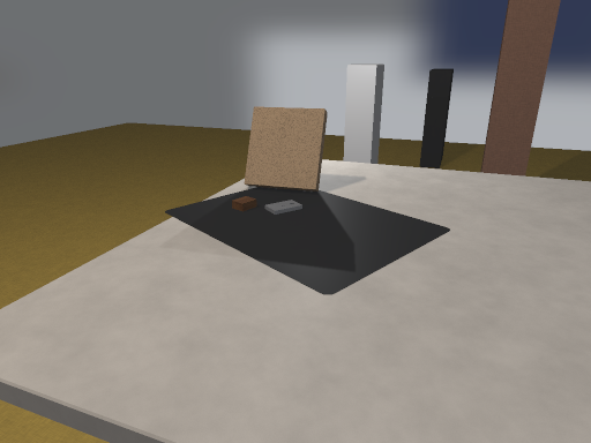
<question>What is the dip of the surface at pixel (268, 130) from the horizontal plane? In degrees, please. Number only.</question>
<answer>65</answer>
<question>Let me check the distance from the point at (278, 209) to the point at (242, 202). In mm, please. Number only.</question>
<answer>74</answer>
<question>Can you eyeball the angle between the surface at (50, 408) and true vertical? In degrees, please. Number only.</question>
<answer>0</answer>
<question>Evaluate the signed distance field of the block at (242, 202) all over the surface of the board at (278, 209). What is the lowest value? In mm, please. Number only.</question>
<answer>22</answer>
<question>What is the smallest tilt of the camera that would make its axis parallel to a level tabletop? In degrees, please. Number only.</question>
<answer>21</answer>
